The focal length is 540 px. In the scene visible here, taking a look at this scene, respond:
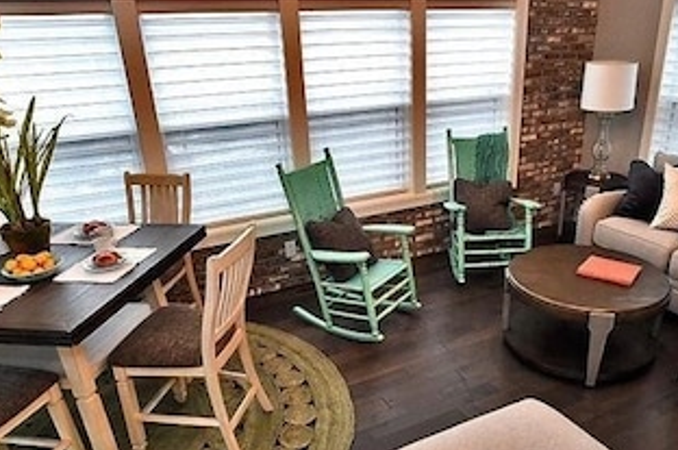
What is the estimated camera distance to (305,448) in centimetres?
235

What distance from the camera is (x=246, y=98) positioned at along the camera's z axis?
360 cm

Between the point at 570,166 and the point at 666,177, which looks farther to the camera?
the point at 570,166

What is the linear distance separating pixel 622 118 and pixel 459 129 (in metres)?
1.44

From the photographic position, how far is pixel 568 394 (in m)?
2.55

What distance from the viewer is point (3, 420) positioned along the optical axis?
1963mm

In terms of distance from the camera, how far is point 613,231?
3.46 metres

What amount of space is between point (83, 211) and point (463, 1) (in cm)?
291

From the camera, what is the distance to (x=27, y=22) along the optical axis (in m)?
3.10

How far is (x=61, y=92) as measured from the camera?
322cm

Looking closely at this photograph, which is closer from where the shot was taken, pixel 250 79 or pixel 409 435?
pixel 409 435

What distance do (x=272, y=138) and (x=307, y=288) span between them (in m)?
1.07

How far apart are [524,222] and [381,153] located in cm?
119

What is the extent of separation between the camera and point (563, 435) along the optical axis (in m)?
1.63

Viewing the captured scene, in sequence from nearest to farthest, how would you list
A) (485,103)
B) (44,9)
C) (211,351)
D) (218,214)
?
(211,351), (44,9), (218,214), (485,103)

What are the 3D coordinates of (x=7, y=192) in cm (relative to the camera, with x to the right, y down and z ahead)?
(-130, -11, 236)

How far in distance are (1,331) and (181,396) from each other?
3.13 feet

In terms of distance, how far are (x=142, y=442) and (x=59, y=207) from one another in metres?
1.58

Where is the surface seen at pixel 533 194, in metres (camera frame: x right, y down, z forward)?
(1.78, -0.26, 4.74)

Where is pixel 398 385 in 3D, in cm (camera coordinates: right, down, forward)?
(33, 86, 275)

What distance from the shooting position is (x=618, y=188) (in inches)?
156

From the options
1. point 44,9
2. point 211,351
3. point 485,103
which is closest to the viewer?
point 211,351
